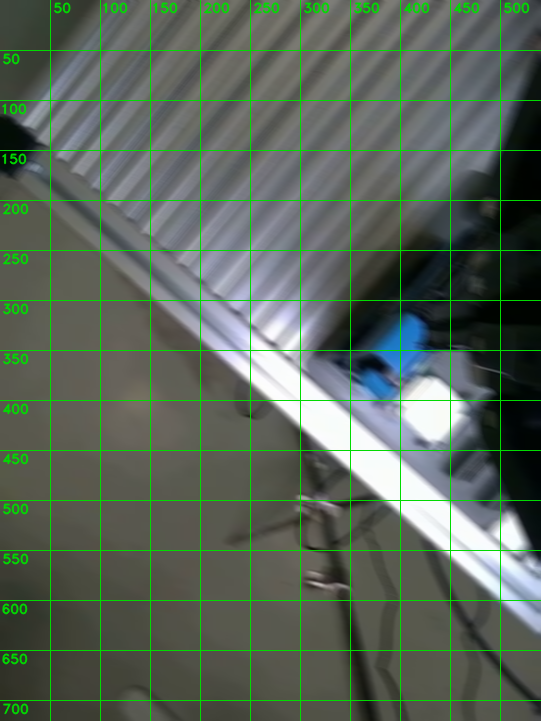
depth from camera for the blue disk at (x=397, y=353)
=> 21 cm.
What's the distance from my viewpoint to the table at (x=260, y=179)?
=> 37 cm.
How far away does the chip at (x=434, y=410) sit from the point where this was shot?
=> 35 cm.
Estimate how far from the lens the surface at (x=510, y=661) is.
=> 123 cm.
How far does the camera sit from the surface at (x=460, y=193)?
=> 36 cm.
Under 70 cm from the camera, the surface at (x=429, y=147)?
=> Yes.
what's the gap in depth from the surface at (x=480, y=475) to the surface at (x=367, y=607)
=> 88 cm.
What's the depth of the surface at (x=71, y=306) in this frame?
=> 124 cm.
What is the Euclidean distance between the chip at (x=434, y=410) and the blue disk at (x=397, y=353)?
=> 16 cm.
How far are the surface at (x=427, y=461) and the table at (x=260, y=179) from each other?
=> 27 cm.
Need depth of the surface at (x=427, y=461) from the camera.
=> 36 cm.
